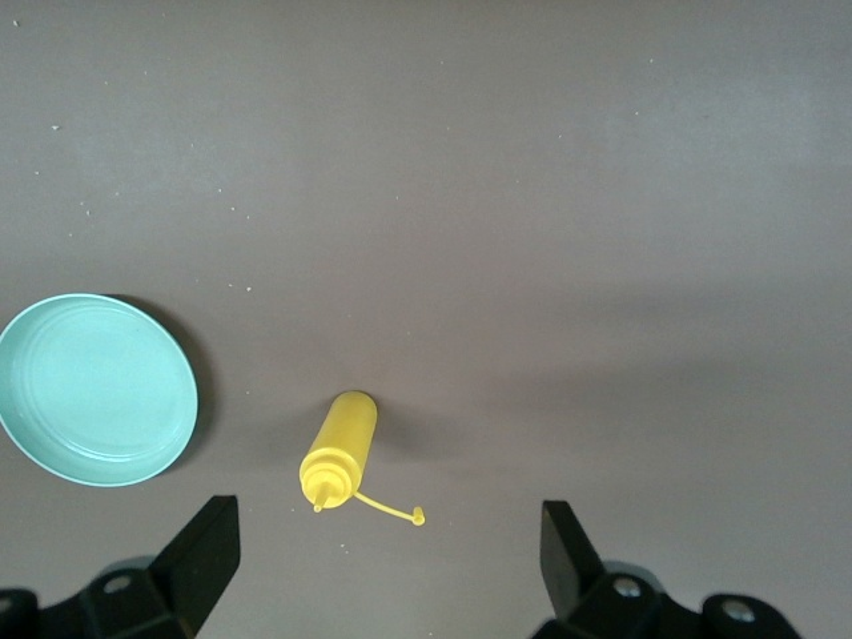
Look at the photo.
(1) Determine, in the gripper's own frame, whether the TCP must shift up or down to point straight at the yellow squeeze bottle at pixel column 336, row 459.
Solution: down
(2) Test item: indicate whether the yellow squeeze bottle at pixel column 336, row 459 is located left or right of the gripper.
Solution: left
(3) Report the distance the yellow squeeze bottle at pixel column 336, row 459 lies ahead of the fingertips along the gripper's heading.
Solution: 0.219m
